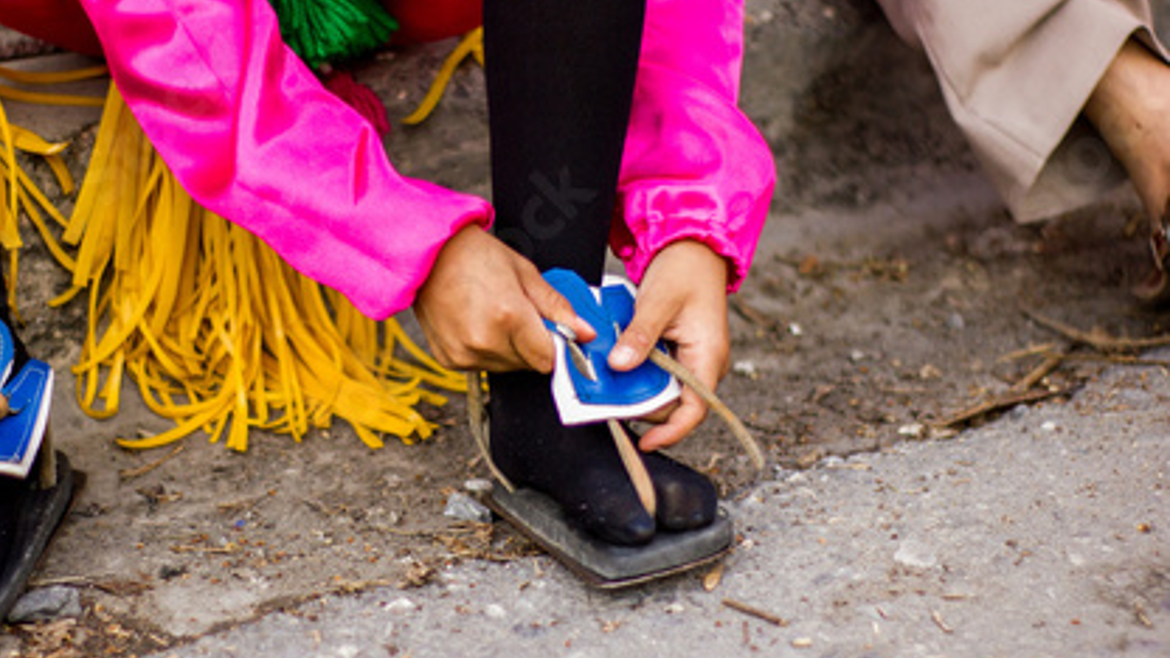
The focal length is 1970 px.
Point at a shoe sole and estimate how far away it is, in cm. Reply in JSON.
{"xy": [608, 555], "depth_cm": 118.1}
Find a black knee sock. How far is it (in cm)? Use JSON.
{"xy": [569, 175], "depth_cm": 120.9}
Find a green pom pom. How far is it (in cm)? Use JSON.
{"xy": [324, 15], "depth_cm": 135.2}
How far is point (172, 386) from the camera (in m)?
1.453
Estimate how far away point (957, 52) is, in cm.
145.4
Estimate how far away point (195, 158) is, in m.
1.190
